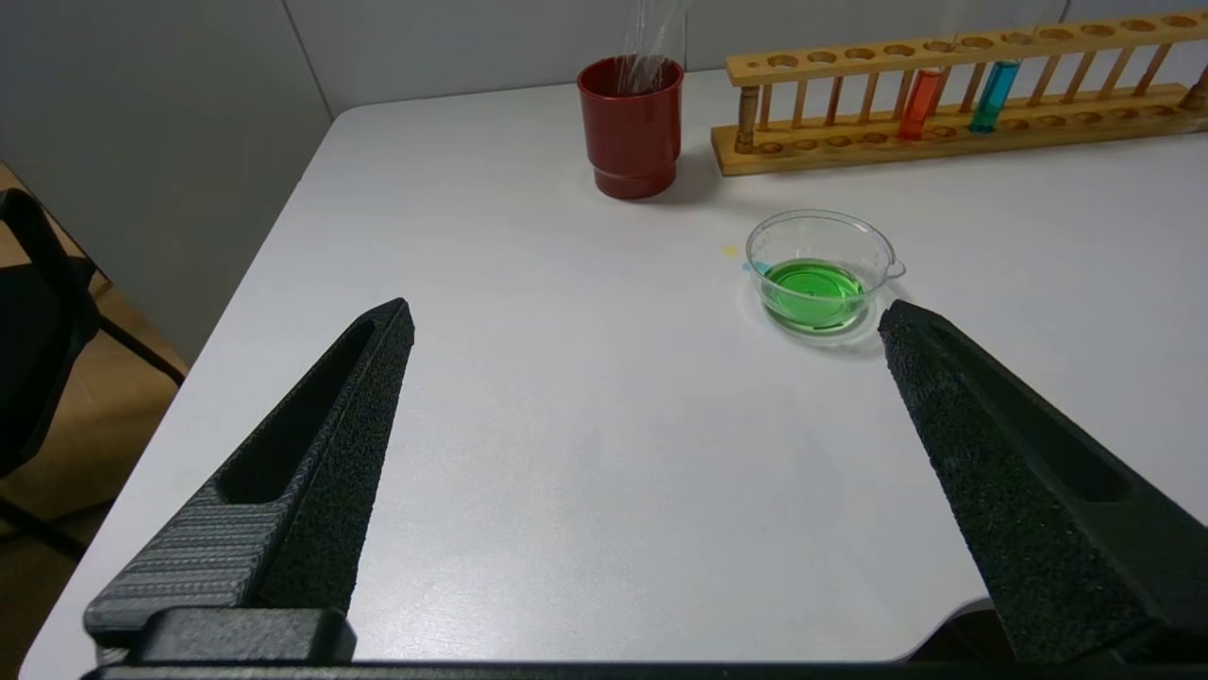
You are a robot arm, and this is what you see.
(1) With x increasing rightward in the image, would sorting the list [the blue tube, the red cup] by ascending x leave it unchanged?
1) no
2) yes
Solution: 1
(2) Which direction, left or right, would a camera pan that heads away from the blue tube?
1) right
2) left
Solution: 2
